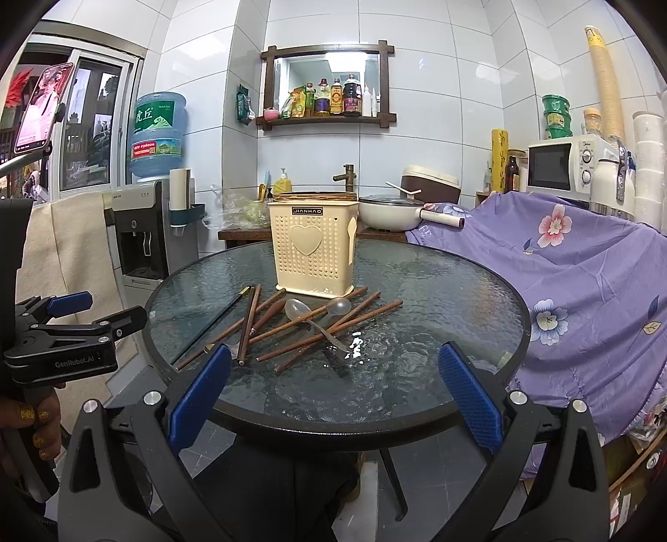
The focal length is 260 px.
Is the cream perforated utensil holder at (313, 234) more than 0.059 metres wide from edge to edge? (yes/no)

yes

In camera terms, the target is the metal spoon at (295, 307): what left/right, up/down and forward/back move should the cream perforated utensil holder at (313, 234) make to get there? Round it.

left by 0.02 metres / down by 0.11 metres / back by 0.04 metres

